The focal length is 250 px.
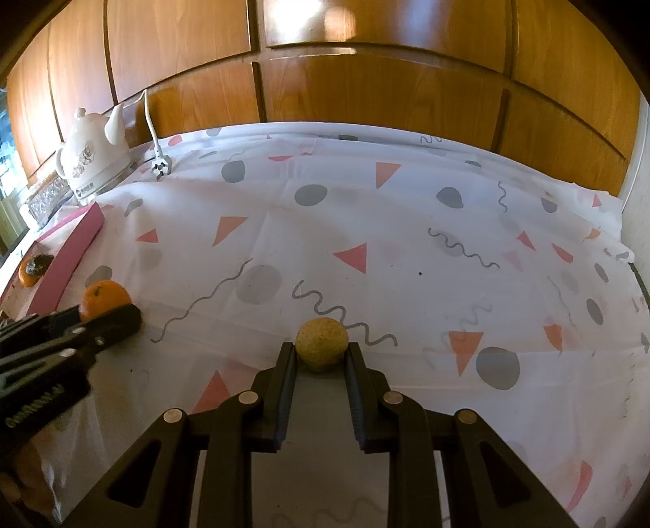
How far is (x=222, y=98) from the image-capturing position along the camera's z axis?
0.314m

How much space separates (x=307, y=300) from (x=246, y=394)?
76mm

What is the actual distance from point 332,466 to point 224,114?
47.8 cm

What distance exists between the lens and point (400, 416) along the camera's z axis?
67mm

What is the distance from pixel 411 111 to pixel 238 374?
38.5 centimetres

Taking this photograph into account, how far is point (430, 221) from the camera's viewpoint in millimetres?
194

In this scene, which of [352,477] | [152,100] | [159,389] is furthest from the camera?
[152,100]

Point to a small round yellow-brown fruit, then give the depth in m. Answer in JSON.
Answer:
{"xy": [321, 344], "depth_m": 0.107}

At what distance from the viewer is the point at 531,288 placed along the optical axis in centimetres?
14.5

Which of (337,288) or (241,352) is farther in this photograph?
(337,288)

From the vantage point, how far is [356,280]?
0.156 meters

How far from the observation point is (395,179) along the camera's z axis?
21.9 centimetres

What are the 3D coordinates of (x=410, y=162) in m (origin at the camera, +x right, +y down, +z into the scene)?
(0.090, -0.119, 0.216)

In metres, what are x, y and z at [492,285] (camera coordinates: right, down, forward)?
(0.124, 0.002, 0.149)

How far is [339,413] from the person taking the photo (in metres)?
0.102

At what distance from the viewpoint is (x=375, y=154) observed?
0.274 meters

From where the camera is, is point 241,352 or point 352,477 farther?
point 241,352

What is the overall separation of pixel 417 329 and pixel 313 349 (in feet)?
0.202
